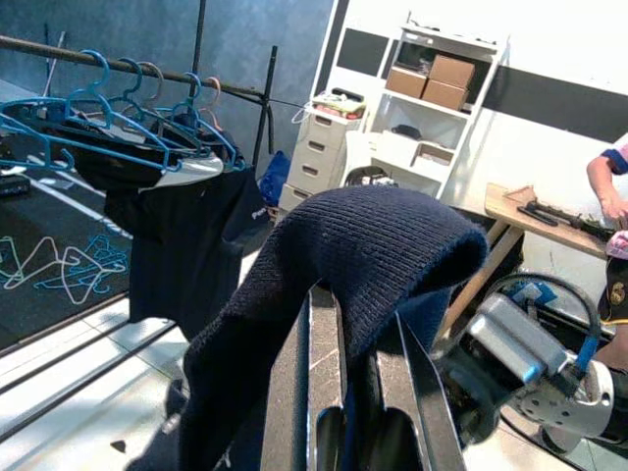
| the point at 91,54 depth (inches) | 26.8 |
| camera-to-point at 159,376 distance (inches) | 44.2 |
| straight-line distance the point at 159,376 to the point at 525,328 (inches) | 43.1 |
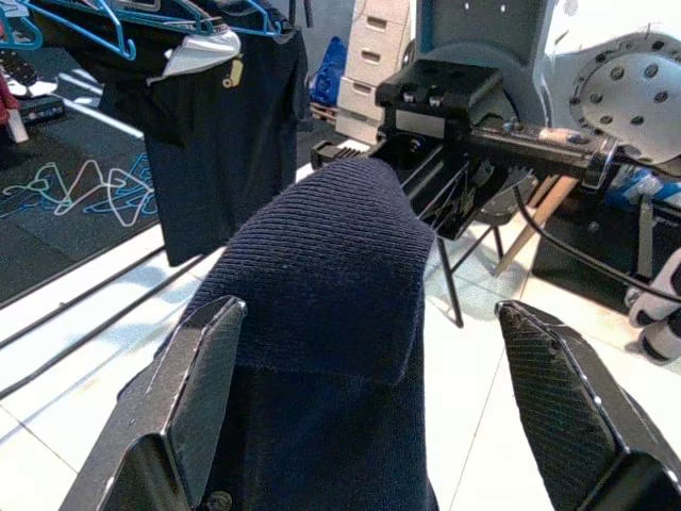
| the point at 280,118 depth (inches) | 38.8 |
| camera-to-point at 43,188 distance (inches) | 52.4 |
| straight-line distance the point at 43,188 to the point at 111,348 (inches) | 26.7 |
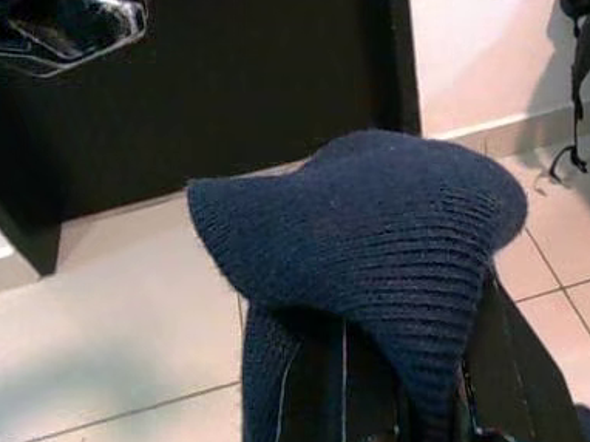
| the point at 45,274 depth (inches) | 50.7 |
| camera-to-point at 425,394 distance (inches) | 2.7 |
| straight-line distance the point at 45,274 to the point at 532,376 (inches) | 52.3 |
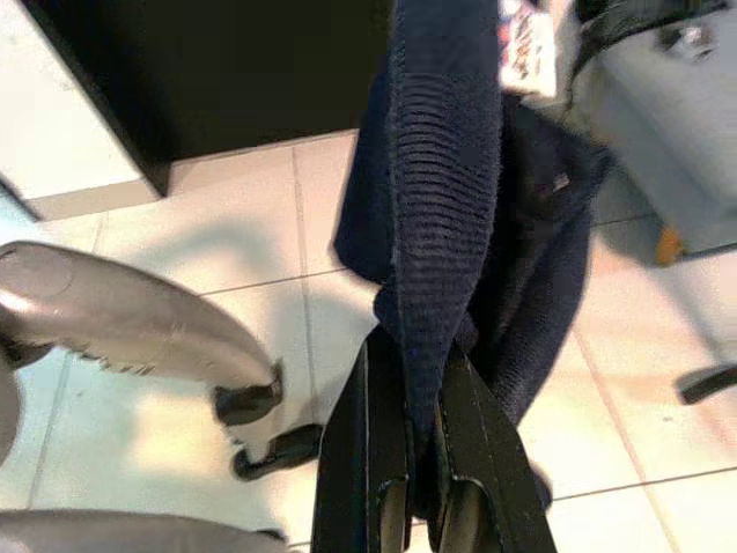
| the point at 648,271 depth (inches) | 38.5 |
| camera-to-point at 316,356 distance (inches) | 37.4 |
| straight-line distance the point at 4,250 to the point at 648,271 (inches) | 42.0 |
